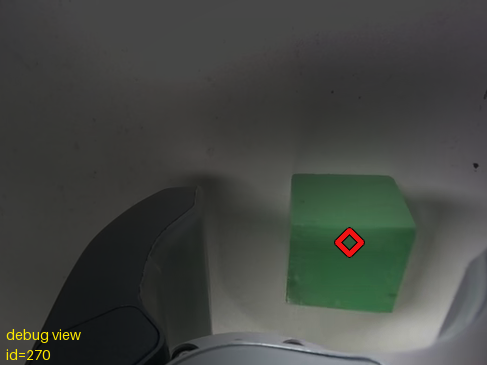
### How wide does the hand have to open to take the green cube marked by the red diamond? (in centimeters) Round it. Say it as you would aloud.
Four centimetres.

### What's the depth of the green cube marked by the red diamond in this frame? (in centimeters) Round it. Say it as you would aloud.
Thirteen centimetres.

